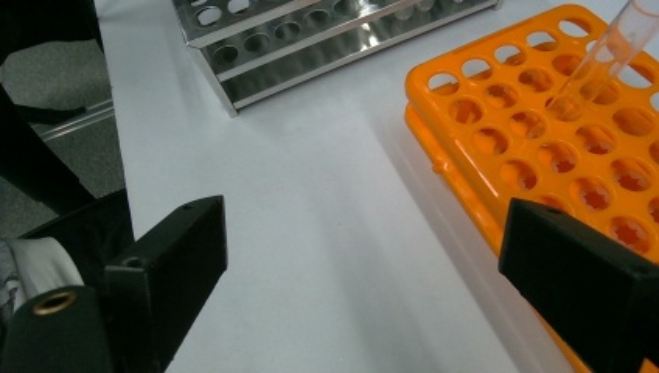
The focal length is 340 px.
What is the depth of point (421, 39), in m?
0.278
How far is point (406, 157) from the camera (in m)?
0.231
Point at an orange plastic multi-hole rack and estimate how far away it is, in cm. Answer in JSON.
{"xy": [507, 153], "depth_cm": 17.0}
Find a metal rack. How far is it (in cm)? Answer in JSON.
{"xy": [266, 42], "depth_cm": 23.9}
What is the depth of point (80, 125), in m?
1.173
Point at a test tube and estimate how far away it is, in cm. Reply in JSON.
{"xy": [633, 28], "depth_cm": 12.3}
